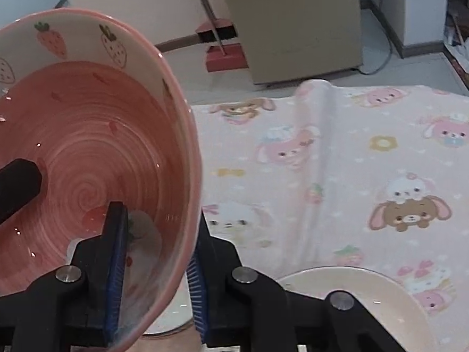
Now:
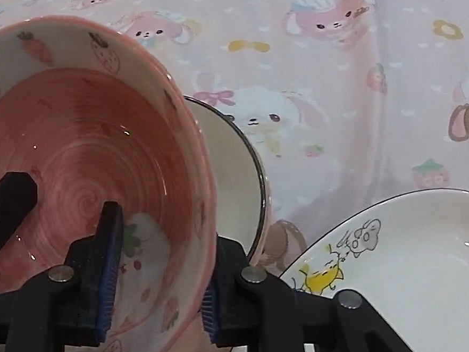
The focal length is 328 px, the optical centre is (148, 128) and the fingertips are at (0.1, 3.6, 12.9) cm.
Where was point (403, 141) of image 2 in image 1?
[329, 234]
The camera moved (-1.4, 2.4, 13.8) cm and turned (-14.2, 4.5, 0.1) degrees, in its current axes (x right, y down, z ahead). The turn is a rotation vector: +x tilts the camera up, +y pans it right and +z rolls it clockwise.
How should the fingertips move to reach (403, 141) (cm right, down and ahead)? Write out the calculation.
In image 1: (329, 234)
Lens distortion: too large to triangulate
Depth by eye ≈ 17.2 cm
Right of the camera ≈ 17.4 cm
Down from the camera ≈ 0.9 cm
Offset = (right, down, depth) - fingertips = (17.4, 0.9, 17.2) - (0.1, 3.6, 12.9) = (17.3, -2.7, 4.3) cm
Between the fingers? no
